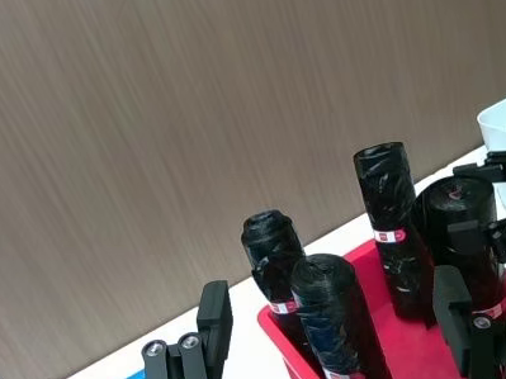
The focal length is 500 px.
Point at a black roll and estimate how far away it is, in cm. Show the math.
Location: (332, 311)
Endpoints: (308, 338), (370, 317)
Size in pixels = √((370 - 308)² + (338 - 317)²) = 65 px
Physical size ≈ 4.1 cm
Distance = focal length · physical size / size in pixels = 500 · 4.1 / 65 = 31.5 cm
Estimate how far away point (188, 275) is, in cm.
57.5
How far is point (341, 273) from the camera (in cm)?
30.0
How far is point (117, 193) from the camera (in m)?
0.523
